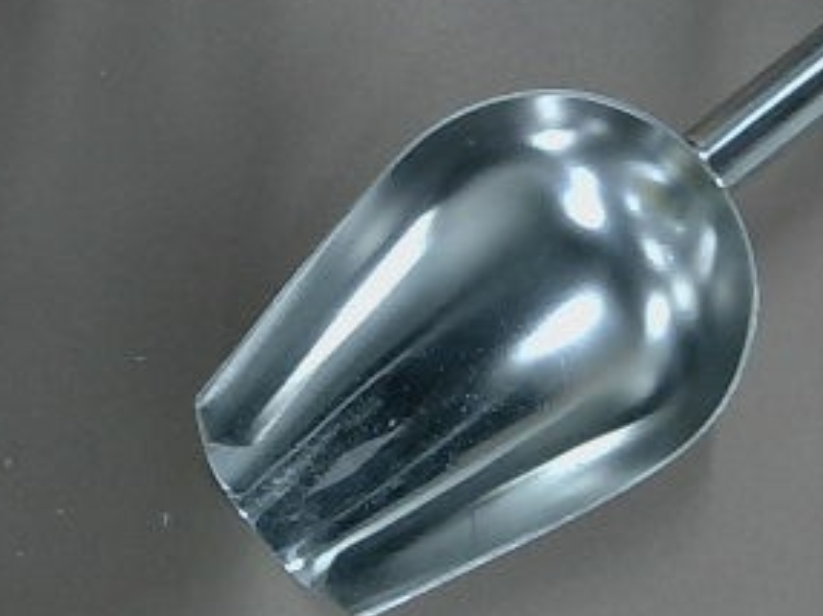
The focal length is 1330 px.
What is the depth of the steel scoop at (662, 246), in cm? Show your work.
True span ~ 7.9 cm
Opposite edges: (539, 92), (748, 353)
Span in the image = sqrt((748 - 539)**2 + (353 - 92)**2) = 334 px
Depth = focal length * true span / span in the image = 1330 * 7.9 / 334 = 31.5 cm
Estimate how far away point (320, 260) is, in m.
0.327
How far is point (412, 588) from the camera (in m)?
0.334
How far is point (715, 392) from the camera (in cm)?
31.4
